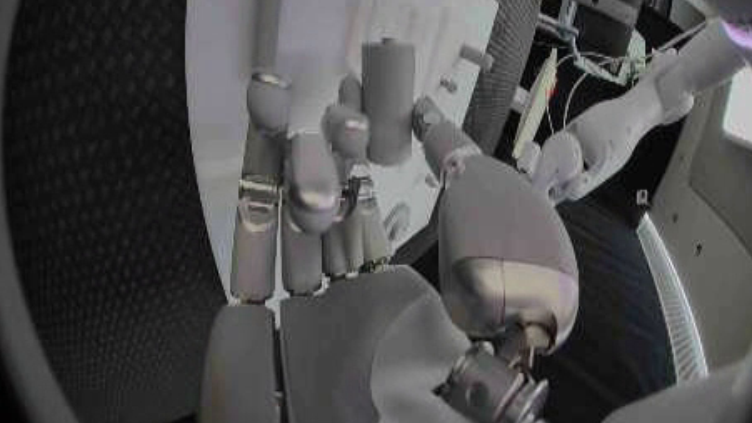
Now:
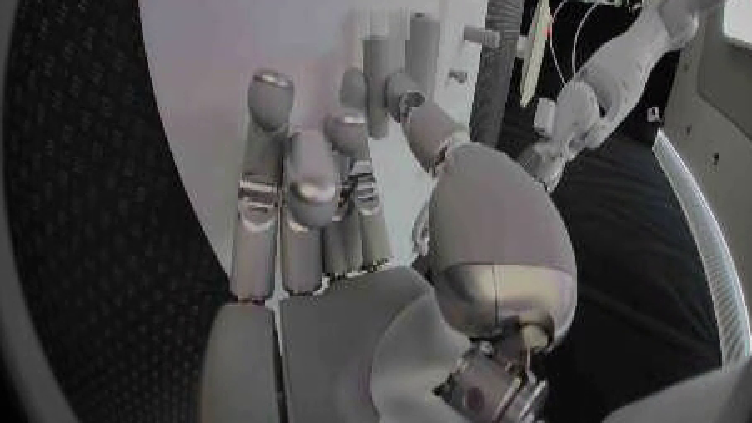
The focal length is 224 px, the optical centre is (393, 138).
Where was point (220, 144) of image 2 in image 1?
[226, 44]
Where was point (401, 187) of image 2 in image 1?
[376, 173]
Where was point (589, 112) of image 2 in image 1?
[572, 163]
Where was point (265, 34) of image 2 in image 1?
out of view
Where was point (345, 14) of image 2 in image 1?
out of view
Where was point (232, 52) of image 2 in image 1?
out of view
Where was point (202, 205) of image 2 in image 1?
[194, 92]
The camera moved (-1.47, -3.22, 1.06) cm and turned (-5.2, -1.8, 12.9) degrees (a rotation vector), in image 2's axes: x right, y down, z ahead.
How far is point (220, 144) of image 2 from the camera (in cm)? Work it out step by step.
In image 1: (226, 44)
Lens distortion: too large to triangulate
Estimated depth ≈ 9.1 cm
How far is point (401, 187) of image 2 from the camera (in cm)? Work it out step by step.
In image 1: (376, 173)
Lens distortion: too large to triangulate
Estimated depth ≈ 24.6 cm
